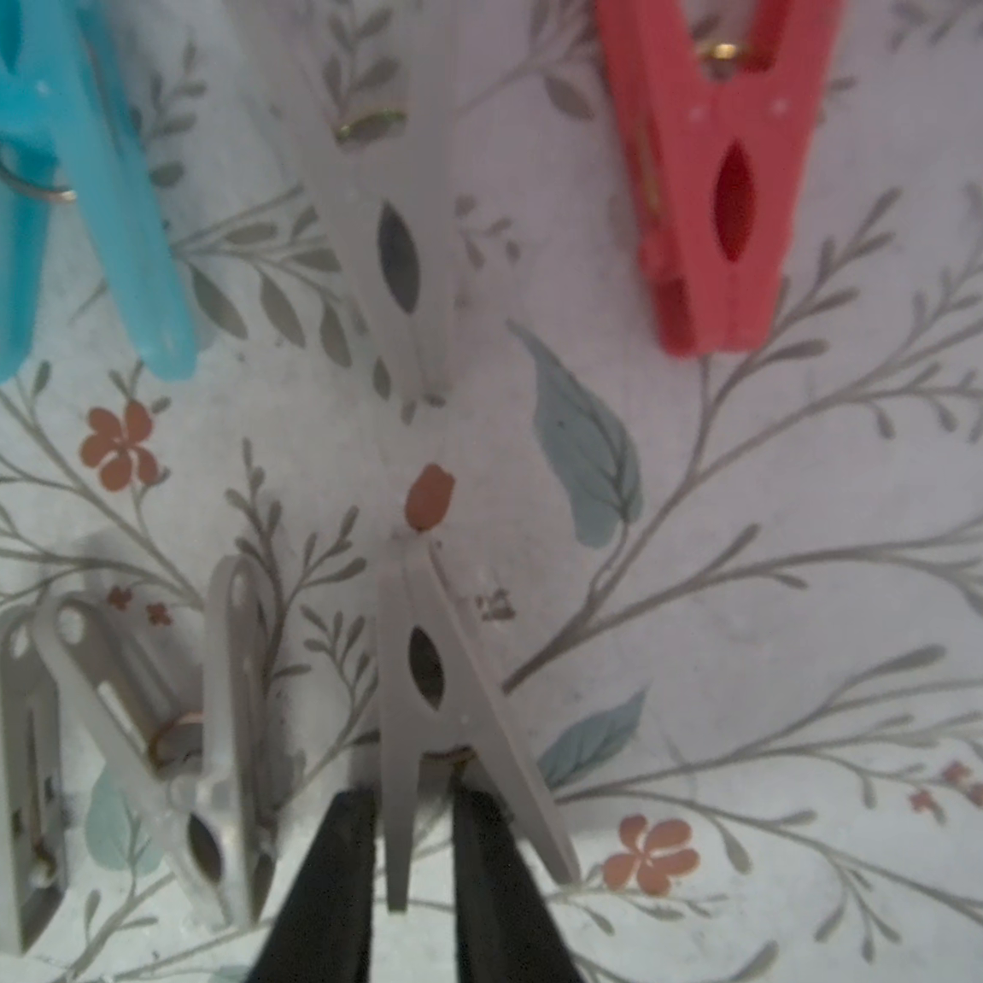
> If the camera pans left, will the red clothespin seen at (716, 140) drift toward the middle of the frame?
No.
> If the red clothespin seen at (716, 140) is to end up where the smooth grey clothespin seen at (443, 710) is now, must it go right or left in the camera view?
Left.
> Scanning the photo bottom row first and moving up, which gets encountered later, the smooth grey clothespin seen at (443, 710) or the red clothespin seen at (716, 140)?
The red clothespin.
